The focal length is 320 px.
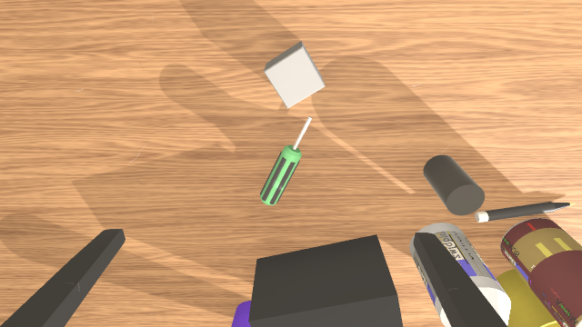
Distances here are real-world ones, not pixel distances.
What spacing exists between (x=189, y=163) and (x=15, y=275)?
0.985 feet

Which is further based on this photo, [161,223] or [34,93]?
[161,223]

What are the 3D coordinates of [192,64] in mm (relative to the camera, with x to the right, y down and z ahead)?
(-90, -90, 295)

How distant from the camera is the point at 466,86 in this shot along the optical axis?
30.2 centimetres

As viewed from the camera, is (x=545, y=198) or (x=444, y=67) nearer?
(x=444, y=67)

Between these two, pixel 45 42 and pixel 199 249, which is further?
pixel 199 249

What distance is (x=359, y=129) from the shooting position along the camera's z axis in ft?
1.06

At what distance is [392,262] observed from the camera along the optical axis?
0.41 meters

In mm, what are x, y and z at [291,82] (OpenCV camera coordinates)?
(0, -66, 265)

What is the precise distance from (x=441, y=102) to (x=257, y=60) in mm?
178

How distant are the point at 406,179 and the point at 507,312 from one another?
0.488 feet

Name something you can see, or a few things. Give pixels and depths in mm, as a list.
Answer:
- marker [519, 211]: 356 mm
- block [326, 288]: 337 mm
- can [547, 266]: 321 mm
- cube [294, 74]: 262 mm
- screwdriver [282, 171]: 323 mm
- cylinder [453, 185]: 290 mm

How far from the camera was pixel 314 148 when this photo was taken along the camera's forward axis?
0.33 meters

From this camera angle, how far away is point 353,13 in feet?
0.90

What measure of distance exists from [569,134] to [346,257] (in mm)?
258

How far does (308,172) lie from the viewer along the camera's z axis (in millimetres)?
346

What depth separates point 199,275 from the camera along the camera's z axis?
41.9 centimetres

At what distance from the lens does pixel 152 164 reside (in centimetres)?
34.3
